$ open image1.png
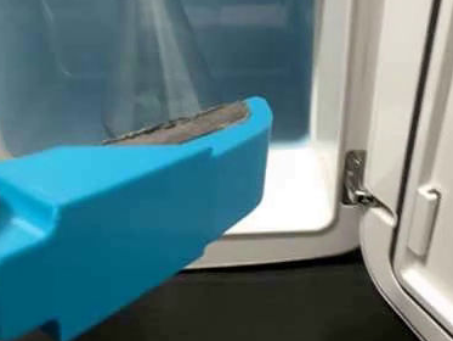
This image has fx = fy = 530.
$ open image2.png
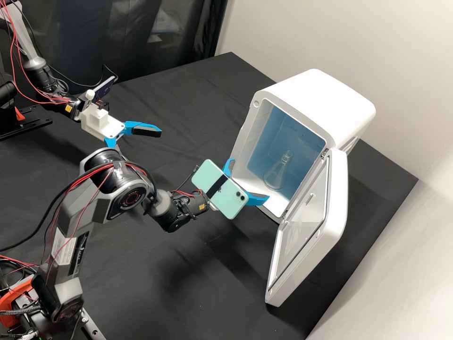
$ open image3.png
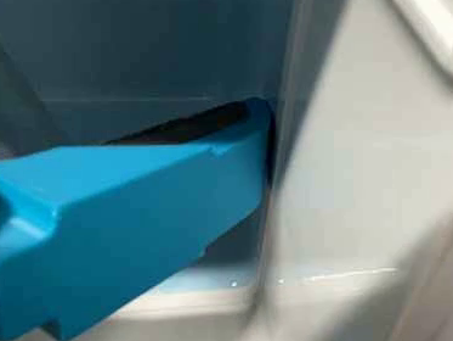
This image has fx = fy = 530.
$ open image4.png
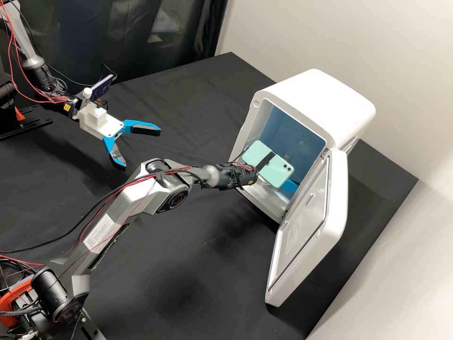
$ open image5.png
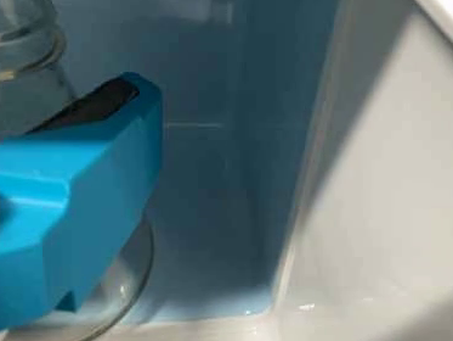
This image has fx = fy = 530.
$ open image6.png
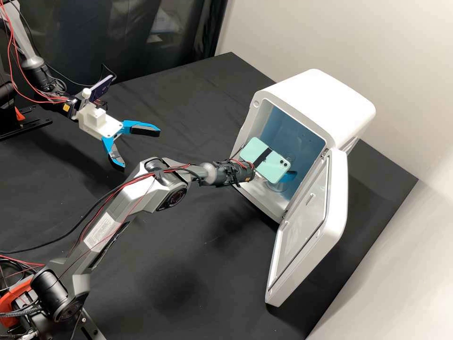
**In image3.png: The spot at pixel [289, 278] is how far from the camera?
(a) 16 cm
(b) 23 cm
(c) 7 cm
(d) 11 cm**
a

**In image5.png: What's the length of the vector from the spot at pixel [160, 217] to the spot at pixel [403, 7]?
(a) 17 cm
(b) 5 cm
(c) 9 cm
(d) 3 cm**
a

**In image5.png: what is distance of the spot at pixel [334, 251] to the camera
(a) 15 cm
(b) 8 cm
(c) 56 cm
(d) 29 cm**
a

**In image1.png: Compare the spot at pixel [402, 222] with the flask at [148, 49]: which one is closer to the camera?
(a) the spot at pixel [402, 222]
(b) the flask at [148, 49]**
a

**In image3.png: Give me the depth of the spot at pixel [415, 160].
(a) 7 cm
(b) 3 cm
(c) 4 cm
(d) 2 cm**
a

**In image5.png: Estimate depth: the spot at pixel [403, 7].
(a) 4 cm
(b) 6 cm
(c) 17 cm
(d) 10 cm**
d

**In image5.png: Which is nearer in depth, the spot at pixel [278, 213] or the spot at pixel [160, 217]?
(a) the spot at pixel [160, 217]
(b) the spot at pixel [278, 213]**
b

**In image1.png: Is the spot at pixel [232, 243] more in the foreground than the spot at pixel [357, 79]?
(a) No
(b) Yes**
a

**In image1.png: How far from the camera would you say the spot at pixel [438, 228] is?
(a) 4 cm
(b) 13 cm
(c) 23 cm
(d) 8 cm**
c

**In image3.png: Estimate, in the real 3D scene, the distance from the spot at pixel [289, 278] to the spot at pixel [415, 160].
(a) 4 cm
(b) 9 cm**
b

